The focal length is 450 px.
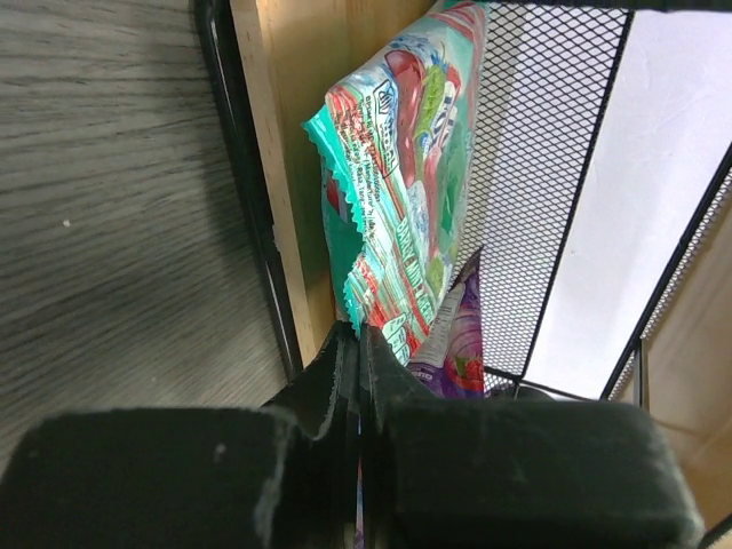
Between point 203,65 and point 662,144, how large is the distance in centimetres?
64.0

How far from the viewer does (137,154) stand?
0.318 feet

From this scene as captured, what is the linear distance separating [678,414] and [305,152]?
0.216 meters

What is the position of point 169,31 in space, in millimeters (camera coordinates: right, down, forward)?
(-43, -53, 96)

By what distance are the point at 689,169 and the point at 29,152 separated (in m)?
0.697

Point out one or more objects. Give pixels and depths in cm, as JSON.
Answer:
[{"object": "board", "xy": [286, 149], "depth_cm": 12.4}, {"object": "purple bag", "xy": [458, 343], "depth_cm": 25.4}, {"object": "teal bag", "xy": [395, 195], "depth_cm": 12.6}]

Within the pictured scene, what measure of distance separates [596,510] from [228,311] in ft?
0.416

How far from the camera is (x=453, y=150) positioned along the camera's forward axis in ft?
0.532

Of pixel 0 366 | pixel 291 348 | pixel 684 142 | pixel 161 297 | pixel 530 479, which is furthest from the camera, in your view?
pixel 684 142

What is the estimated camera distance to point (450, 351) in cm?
25.6

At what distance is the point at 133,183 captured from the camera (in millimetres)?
98

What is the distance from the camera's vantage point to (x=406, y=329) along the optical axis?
16.9 centimetres

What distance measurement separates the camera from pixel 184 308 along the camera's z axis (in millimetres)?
122

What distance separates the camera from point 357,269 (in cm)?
12.0

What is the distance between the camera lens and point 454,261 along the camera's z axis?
0.205 m

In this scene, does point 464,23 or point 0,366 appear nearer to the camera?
point 0,366

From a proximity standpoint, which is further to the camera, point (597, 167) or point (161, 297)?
point (597, 167)

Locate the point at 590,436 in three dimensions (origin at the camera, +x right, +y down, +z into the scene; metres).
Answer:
(0.016, 0.012, 0.033)
